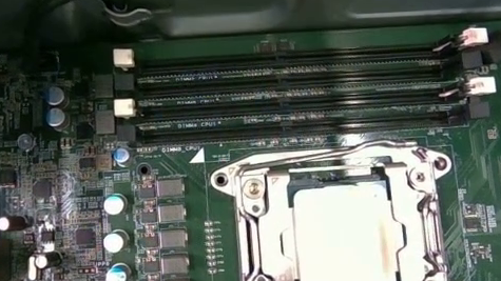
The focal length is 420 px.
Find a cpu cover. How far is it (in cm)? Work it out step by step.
Position in the image: (342, 235)
Endpoints: (239, 254), (442, 233)
Size in the image = √((442 - 239)² + (254 - 233)²) = 204 px
Physical size ≈ 8.3 cm
Distance = focal length × physical size / size in the image = 420 × 8.3 / 204 = 17.1 cm
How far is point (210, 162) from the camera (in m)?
0.177
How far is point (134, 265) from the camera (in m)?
0.172
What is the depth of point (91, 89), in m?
0.180
